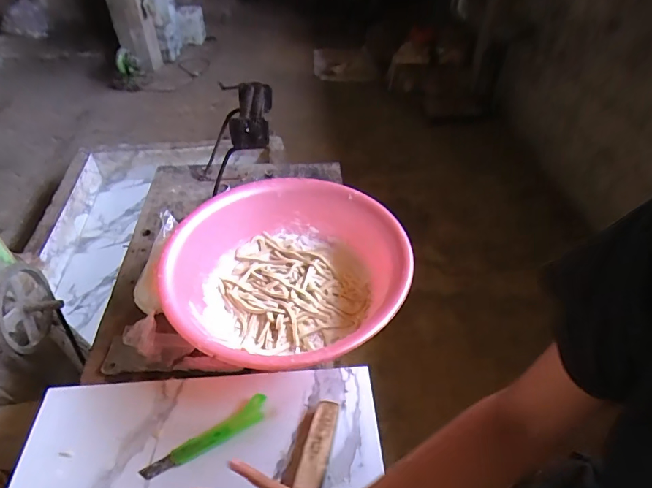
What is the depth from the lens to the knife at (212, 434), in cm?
58.4
